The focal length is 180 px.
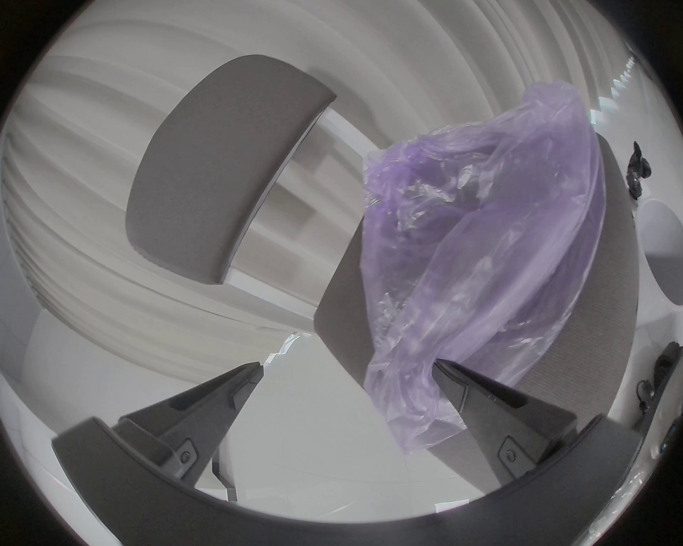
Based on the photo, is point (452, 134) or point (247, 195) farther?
point (247, 195)

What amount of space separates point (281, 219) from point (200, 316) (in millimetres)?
783

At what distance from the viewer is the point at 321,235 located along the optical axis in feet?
1.812

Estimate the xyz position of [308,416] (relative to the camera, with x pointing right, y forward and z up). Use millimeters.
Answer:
(-162, 778, -717)

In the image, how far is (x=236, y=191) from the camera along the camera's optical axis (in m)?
0.221

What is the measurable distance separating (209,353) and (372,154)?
4.961 feet

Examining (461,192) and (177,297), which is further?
(177,297)

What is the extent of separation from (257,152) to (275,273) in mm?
445

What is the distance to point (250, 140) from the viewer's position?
21.4 centimetres

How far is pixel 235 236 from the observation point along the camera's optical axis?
0.771 ft

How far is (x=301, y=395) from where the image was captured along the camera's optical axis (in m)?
0.885

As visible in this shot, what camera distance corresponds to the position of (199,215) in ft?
0.675

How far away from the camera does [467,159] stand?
0.157m

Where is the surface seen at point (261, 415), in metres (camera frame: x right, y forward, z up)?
(-0.558, 1.050, -1.007)

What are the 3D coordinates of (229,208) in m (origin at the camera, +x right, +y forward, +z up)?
(-0.152, 0.222, 0.090)

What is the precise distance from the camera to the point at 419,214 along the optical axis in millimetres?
184

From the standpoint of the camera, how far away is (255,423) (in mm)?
1056

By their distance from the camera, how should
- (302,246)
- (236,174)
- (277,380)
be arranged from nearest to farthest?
(236,174) → (302,246) → (277,380)

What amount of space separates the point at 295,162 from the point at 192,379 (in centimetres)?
207.6

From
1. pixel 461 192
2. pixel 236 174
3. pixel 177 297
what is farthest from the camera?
pixel 177 297

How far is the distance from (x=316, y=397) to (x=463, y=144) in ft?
3.429

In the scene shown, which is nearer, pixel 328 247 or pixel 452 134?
pixel 452 134

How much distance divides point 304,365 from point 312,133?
1.085m
